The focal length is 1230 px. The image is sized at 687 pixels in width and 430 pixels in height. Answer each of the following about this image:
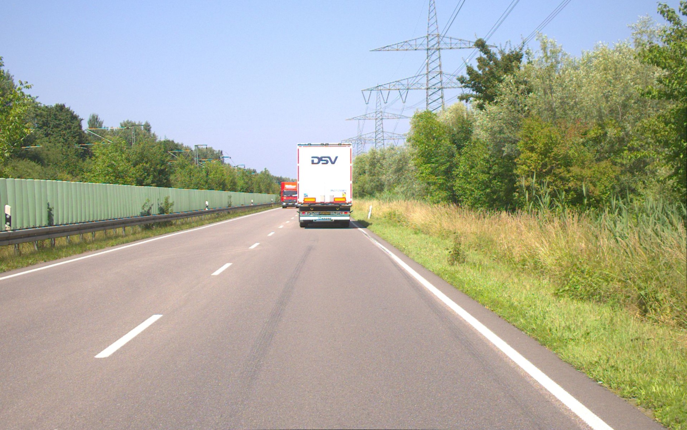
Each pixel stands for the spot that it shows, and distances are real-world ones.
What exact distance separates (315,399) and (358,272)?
49.0 ft

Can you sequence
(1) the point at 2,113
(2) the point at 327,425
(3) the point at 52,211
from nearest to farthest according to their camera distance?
(2) the point at 327,425
(3) the point at 52,211
(1) the point at 2,113

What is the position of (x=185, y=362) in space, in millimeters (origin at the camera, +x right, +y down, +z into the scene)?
(-1413, 1365, 11093)

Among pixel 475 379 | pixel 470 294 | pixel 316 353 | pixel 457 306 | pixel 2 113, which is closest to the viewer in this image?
pixel 475 379

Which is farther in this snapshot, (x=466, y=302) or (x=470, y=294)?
(x=470, y=294)

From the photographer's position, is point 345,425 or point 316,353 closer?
point 345,425

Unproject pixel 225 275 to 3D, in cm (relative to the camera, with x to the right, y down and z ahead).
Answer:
(-219, 122, 2318)

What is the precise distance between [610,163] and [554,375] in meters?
30.2

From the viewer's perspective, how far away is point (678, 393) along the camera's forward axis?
884 centimetres

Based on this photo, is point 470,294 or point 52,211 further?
point 52,211

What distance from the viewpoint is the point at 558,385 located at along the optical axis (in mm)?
9792

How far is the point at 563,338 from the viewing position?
39.9 ft

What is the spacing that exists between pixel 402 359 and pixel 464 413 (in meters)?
2.82

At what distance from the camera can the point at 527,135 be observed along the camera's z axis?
1667 inches

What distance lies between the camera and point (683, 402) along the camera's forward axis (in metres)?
8.63

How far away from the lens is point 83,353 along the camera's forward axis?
1171cm

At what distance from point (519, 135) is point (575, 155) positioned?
2730mm

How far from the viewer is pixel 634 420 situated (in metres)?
8.38

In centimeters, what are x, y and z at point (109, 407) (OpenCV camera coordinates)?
(-164, 138, 868)

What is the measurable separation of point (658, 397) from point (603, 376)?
1.02 meters

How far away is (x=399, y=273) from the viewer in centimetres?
2390

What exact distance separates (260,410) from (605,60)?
1699 inches

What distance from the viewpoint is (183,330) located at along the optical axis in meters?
13.9
